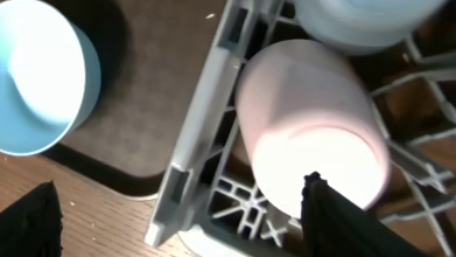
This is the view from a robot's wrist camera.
Q1. If this photo were flipped left to right, which half would the pink cup appear in, left or right?
A1. left

Q2. Suppose the photo fades out column by column, beginning on the left. Is the pink cup gone before the middle of the picture?
A2. no

